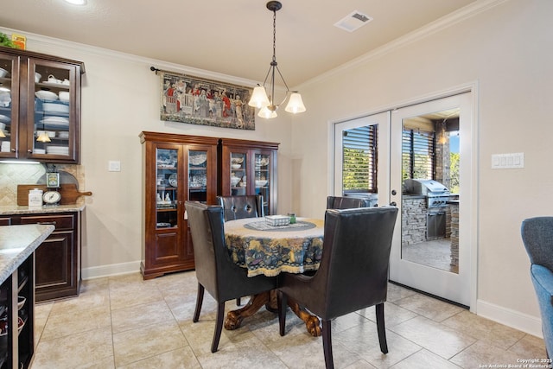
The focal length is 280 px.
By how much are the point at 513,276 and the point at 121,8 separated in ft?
13.0

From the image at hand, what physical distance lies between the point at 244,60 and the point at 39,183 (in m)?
2.71

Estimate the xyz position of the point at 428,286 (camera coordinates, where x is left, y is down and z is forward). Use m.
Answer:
(-1.51, 1.02, 2.84)

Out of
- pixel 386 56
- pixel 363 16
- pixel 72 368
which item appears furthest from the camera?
pixel 386 56

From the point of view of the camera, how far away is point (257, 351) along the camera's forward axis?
6.21 feet

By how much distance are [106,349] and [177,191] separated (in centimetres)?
185

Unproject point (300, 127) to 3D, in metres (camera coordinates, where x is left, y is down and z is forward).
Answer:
(-0.38, -0.92, 4.60)

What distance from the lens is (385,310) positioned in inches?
98.3

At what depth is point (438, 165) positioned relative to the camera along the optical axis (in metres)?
2.83

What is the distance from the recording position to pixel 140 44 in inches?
126

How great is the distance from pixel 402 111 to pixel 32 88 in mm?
3766

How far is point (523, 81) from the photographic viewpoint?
2168 millimetres

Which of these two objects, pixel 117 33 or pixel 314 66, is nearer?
pixel 117 33

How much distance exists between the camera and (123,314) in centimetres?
241

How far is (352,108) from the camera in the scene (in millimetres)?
3619

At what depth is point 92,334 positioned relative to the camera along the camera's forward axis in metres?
2.10

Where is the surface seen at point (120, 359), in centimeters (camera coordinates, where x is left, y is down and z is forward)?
(99, 111, 180)

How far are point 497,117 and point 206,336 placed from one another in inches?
112

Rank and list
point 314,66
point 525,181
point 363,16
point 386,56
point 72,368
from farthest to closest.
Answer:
point 314,66 > point 386,56 > point 363,16 > point 525,181 > point 72,368

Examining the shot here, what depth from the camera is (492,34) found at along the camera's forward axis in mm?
2336

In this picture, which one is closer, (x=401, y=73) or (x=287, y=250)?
(x=287, y=250)

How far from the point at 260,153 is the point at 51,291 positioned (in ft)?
8.90

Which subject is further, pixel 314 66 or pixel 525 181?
pixel 314 66
